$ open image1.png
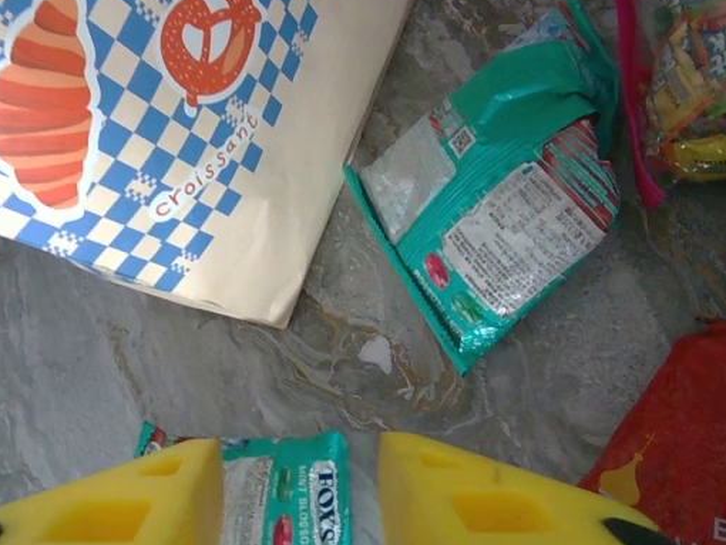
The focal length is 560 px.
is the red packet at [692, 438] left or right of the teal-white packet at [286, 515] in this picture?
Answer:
Right.
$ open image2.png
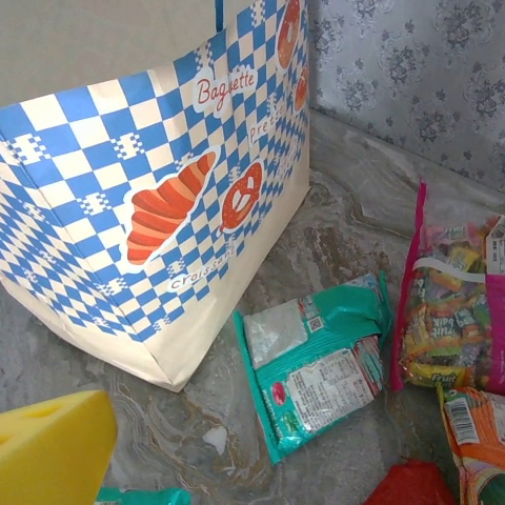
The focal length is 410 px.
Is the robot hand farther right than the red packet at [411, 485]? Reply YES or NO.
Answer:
NO.
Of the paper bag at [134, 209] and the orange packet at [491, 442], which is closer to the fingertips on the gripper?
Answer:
The paper bag.
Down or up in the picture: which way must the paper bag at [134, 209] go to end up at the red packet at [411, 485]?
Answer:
Down.
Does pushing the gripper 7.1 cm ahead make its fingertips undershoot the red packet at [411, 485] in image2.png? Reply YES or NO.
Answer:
YES.
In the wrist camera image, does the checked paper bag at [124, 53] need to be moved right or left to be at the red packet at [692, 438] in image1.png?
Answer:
Right.
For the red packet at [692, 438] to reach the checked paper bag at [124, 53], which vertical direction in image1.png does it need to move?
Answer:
Up.
